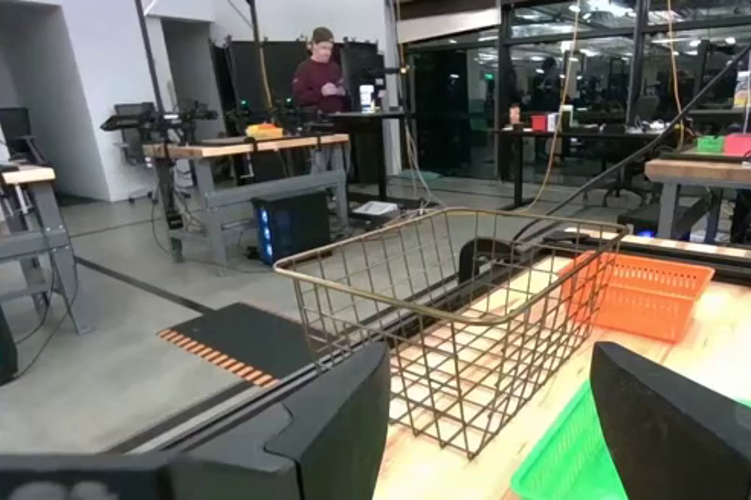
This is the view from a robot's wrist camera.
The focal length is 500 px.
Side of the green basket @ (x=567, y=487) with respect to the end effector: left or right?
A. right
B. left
A

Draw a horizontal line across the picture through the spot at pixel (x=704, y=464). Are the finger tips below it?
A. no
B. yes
A

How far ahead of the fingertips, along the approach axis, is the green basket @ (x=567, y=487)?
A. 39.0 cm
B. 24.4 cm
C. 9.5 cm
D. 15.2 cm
D

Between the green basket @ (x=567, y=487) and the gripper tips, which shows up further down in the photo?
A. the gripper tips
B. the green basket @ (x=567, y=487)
B

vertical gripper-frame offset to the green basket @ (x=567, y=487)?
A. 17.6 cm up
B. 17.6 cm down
B

